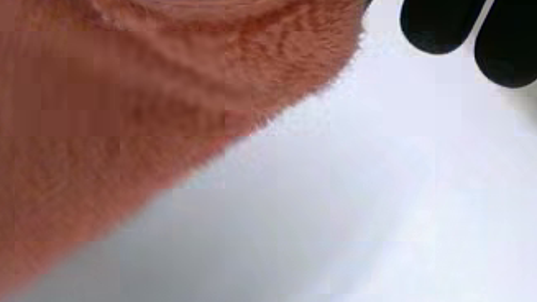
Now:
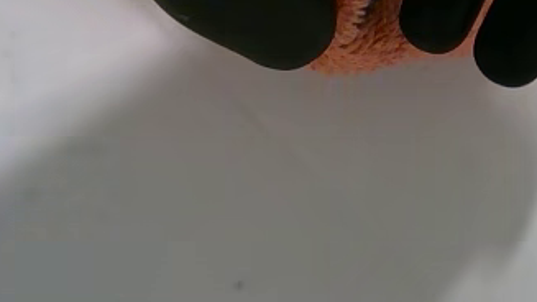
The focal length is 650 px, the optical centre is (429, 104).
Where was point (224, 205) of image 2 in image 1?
out of view
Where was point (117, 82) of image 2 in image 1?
out of view
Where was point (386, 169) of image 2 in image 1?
out of view
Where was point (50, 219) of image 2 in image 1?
out of view
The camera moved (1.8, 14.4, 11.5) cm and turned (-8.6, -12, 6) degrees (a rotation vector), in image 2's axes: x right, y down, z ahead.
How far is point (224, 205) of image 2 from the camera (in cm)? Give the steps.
Same point in image 1: out of view, so can't triangulate
Depth: about 13.3 cm
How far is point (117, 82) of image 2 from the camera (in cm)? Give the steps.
Same point in image 1: out of view, so can't triangulate
Depth: about 13.7 cm
